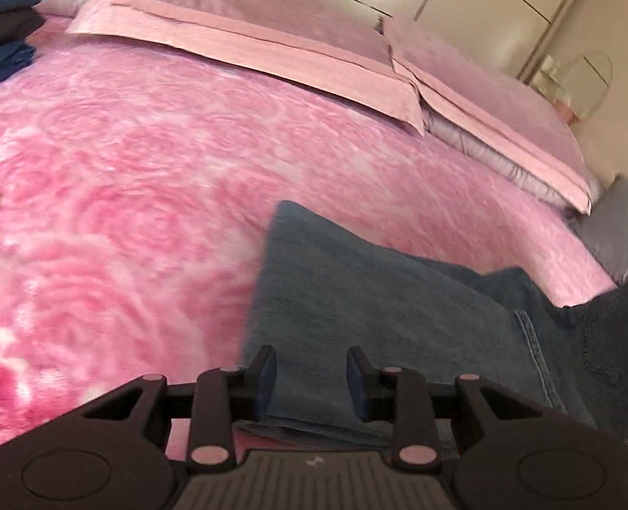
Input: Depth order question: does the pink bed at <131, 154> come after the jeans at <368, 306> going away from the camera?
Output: Yes
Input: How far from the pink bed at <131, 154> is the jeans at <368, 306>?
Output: 26.9 cm
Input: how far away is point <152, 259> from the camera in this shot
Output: 23.4 cm
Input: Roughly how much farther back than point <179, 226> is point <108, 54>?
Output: 22.1 cm
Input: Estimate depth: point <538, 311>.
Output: 37.6 cm
